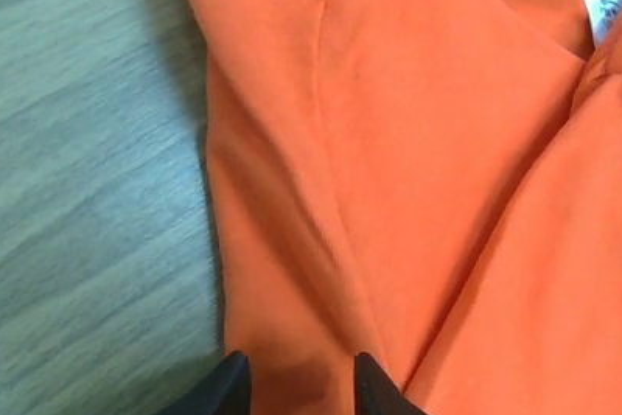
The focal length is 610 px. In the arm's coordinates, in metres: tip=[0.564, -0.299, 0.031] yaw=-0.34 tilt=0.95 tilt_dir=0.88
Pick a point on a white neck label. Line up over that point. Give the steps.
White neck label: at (607, 0)
Where the gripper would land: (293, 354)
Offset right in the picture ~ 0.116 m
Offset up in the picture ~ 0.112 m
Picture right, in the arm's axes = (cos(yaw), sin(yaw)) = (cos(-0.34), sin(-0.34)) = (0.943, -0.333)
Picture up, in the arm's axes = (-sin(yaw), cos(yaw)) = (0.333, 0.943)
Move = offset right * picture right + offset up * picture up = 0.116 * (0.943, -0.333) + 0.112 * (0.333, 0.943) = (0.147, 0.067) m
New position = tip + move = (0.564, -0.299) + (0.147, 0.067) = (0.711, -0.232) m
Distance to move = sqrt(0.147**2 + 0.067**2) = 0.162 m
Already lined up (within 0.02 m)? 0.162 >= 0.02, so no
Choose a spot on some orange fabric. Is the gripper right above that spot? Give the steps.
Orange fabric: at (479, 199)
Where the gripper would land: (293, 354)
Offset right in the picture ~ 0.058 m
Offset up in the picture ~ 0.042 m
Picture right, in the arm's axes = (cos(yaw), sin(yaw)) = (cos(-0.34), sin(-0.34)) = (0.943, -0.333)
Picture up, in the arm's axes = (-sin(yaw), cos(yaw)) = (0.333, 0.943)
Move = offset right * picture right + offset up * picture up = 0.058 * (0.943, -0.333) + 0.042 * (0.333, 0.943) = (0.069, 0.020) m
New position = tip + move = (0.564, -0.299) + (0.069, 0.020) = (0.633, -0.279) m
Distance to move = sqrt(0.069**2 + 0.020**2) = 0.072 m
Lined up (within 0.02 m)? 0.072 >= 0.02, so no
